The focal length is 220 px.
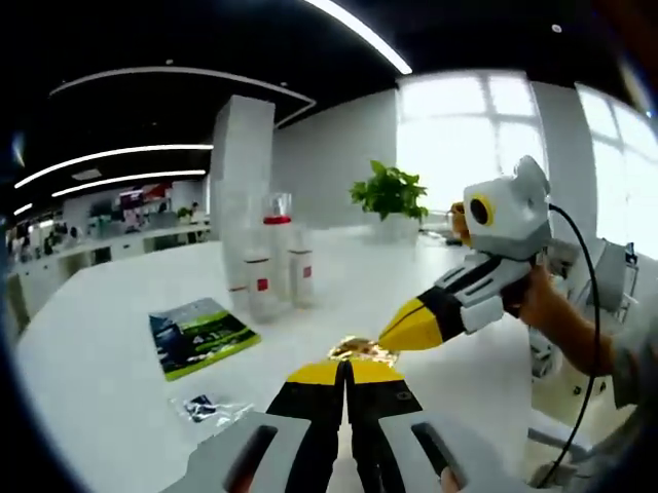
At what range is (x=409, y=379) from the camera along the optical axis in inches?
6.47

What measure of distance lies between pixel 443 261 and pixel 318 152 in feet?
9.67

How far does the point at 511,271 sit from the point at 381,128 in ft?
8.90

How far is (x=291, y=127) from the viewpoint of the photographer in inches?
128.91

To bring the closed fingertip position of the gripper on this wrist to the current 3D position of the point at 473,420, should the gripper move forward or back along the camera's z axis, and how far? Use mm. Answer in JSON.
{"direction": "back", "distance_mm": 19}

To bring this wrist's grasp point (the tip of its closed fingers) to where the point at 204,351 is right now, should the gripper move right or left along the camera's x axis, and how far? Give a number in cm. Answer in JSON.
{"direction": "left", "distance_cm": 14.0}

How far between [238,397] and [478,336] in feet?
0.87

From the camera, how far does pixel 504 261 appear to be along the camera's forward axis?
140 millimetres

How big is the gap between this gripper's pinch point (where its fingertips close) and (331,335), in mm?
122

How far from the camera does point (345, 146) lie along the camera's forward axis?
2.66 m

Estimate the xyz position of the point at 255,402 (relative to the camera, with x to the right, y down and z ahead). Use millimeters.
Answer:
(-66, 112, 135)

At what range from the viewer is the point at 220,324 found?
241 mm

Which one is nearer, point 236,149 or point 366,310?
point 366,310

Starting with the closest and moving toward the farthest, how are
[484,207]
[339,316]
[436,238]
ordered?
[484,207]
[339,316]
[436,238]

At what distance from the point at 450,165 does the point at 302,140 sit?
92.81 inches

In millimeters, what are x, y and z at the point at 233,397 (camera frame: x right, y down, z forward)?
(-85, 111, 134)

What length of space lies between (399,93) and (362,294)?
9.026 feet

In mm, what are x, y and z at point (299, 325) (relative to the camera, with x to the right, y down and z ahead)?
(-50, 82, 262)

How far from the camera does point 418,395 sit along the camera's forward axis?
0.470 feet

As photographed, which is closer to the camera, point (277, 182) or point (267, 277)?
point (267, 277)

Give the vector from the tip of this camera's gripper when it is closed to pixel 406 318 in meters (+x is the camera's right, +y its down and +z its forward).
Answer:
(0.053, -0.006, 0.029)

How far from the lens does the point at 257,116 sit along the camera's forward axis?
2.40 metres

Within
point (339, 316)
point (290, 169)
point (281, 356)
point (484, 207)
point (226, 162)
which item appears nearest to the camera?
point (484, 207)

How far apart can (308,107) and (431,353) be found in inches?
144.68

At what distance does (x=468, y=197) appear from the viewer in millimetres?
158

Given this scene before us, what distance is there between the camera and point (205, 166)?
4.07 metres

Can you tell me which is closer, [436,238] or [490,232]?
[490,232]
